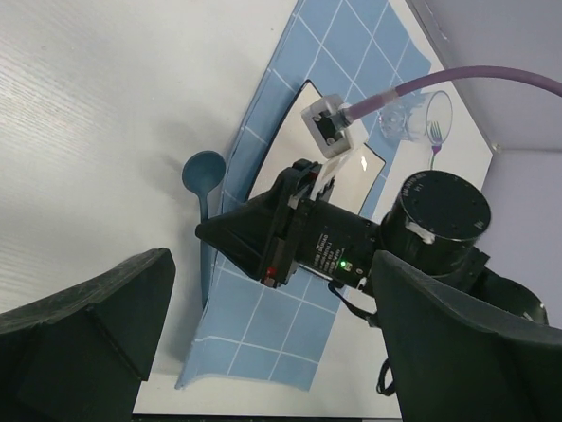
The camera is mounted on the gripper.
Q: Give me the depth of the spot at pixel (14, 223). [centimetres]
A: About 30.8 cm.
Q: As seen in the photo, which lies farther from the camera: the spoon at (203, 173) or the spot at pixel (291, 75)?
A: The spot at pixel (291, 75).
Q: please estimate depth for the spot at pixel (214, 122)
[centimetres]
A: About 41.6 cm.
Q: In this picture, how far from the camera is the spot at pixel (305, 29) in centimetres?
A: About 48.1 cm.
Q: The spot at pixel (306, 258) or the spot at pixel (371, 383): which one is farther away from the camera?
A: The spot at pixel (371, 383).
